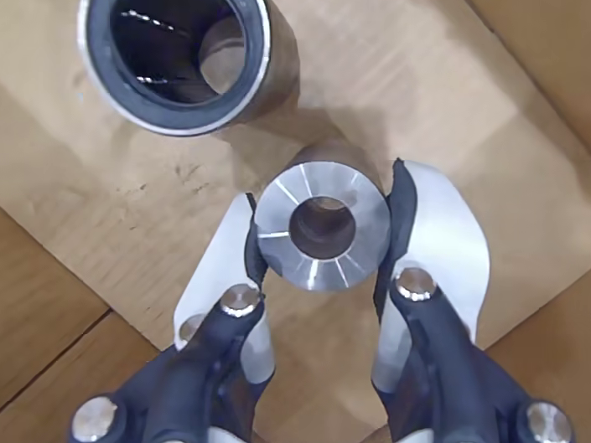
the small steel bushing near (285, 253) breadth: 36 mm.
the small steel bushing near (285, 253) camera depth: 105 mm.
